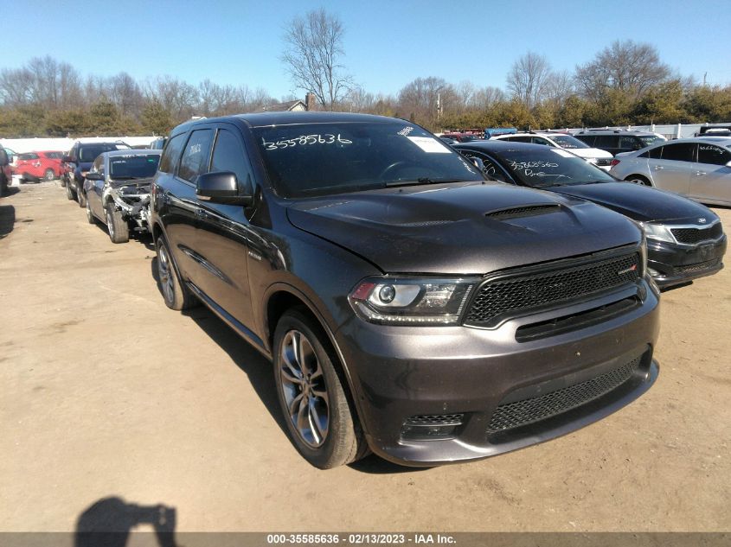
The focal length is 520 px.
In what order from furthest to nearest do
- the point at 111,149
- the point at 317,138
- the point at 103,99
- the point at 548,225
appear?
the point at 103,99 > the point at 111,149 > the point at 317,138 > the point at 548,225

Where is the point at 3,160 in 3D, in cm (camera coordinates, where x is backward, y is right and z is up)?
(-1299, -908, 284)

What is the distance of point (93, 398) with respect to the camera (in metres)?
3.66

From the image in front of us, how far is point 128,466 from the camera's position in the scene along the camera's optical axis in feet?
9.46

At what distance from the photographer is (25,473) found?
2.85m

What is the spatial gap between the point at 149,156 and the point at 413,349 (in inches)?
375

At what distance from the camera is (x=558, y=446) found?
9.58ft

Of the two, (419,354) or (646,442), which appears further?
(646,442)

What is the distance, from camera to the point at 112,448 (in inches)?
120

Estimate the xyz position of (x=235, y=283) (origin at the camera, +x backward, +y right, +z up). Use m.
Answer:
(-3.39, -0.85, -0.06)

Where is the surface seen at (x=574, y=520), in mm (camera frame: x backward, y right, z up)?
(-2373, 960, -1134)

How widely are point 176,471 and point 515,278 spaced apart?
207 cm

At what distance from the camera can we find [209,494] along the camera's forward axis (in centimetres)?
263

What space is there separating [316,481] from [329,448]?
29 cm

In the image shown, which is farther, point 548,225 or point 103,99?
point 103,99

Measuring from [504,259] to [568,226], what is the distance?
0.52m

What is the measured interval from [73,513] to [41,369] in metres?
2.05

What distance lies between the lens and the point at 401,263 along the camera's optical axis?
215cm

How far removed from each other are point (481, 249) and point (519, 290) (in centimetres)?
24

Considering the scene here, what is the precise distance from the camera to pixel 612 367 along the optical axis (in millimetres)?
2438

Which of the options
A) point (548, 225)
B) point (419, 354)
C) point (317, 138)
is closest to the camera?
point (419, 354)

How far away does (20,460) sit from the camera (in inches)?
117

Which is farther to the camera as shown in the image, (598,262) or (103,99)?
(103,99)
